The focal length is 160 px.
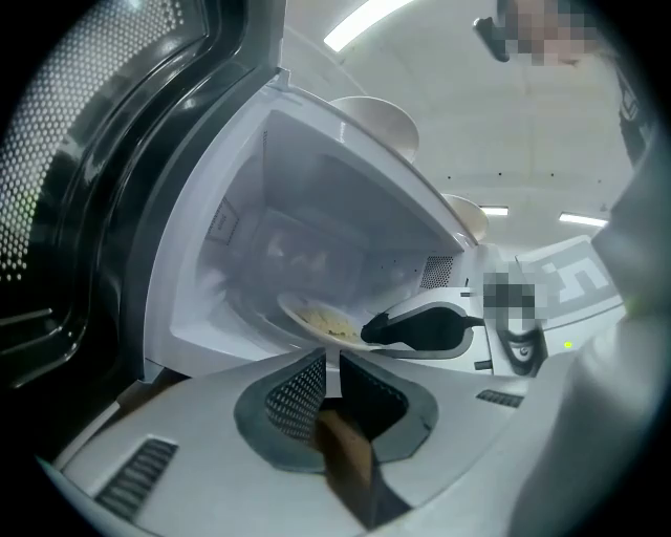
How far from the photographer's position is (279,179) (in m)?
0.192

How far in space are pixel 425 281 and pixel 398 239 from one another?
0.084 m

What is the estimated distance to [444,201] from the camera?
0.161 metres

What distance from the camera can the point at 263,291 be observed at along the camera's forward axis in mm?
326

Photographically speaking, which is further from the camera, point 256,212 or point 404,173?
point 256,212

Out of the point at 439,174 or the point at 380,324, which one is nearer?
the point at 380,324

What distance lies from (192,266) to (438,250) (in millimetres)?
297

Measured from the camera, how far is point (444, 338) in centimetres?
11.2

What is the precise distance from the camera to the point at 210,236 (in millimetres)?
160

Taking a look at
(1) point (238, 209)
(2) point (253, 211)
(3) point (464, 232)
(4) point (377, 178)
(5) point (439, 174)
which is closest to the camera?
(4) point (377, 178)

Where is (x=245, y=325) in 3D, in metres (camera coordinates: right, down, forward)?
(-0.085, 0.056, 0.135)

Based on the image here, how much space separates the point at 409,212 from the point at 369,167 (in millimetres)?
79

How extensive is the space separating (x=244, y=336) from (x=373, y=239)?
294 millimetres

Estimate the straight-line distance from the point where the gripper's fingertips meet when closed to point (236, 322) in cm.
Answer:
10.4

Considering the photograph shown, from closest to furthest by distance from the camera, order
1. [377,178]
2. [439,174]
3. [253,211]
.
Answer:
[377,178]
[253,211]
[439,174]

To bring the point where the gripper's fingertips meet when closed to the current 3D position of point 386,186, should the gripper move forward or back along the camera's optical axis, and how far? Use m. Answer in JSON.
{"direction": "forward", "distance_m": 0.030}

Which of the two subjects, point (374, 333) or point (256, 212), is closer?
point (374, 333)

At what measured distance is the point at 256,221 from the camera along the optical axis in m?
0.299

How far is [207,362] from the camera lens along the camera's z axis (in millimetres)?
79

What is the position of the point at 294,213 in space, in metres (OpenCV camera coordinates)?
(-0.088, -0.115, 0.324)

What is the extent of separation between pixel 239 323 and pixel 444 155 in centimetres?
367.9

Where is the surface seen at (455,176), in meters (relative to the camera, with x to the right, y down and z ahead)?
(2.489, -1.868, 2.546)

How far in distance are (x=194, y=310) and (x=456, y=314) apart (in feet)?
0.688

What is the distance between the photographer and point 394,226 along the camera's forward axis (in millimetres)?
223

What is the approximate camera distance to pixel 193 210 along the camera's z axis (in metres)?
0.074

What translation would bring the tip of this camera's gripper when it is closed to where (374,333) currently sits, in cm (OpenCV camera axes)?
(2.8, 0.7, 2.7)

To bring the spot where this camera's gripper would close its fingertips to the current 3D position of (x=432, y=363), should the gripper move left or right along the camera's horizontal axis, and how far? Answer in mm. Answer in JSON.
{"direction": "right", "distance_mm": 57}
